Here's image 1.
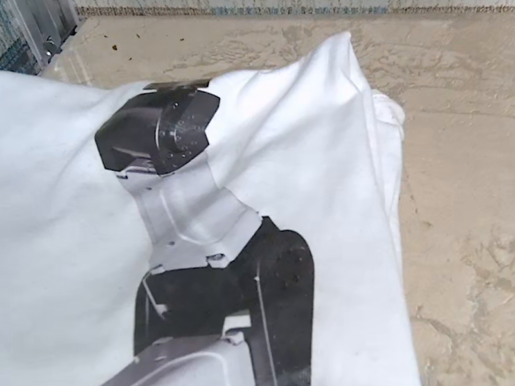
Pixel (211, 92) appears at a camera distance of 27 centimetres.
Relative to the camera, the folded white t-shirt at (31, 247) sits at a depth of 20 centimetres.
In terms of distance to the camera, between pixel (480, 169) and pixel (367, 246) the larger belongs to pixel (480, 169).
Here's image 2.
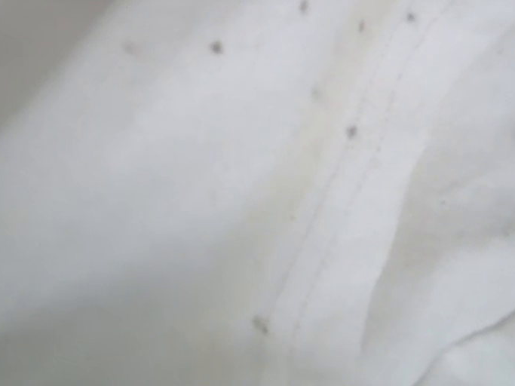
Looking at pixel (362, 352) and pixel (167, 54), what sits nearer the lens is pixel (167, 54).
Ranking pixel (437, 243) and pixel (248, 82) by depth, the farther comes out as pixel (437, 243).
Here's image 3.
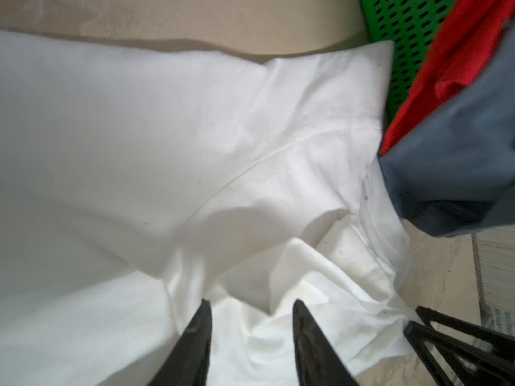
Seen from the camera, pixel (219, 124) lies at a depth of 14 centimetres.
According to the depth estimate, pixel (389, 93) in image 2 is 10 centimetres from the camera.
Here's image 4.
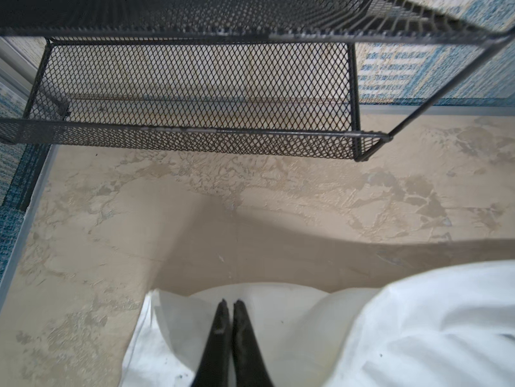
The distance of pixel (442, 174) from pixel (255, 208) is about 21 centimetres.
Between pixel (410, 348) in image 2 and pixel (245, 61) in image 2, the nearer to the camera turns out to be pixel (245, 61) in image 2.
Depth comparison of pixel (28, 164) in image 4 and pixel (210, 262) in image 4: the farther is pixel (28, 164) in image 4.
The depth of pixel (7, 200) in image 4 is 26 centimetres.
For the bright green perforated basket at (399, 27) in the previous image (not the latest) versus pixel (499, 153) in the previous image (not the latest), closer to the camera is pixel (499, 153) in the previous image (not the latest).
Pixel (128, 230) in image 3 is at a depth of 12 centimetres.
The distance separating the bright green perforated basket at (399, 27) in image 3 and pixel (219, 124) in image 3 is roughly 20 centimetres.
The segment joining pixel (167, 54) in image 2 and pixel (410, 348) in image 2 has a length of 7 centimetres.
